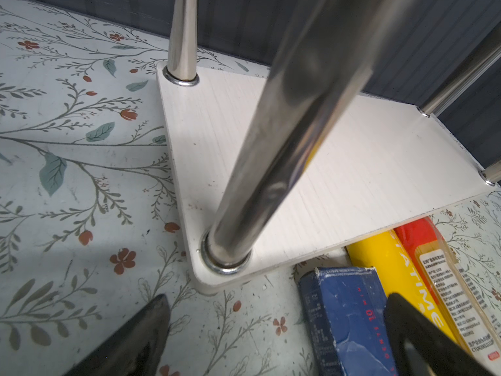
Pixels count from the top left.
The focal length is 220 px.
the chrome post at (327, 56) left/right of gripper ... right
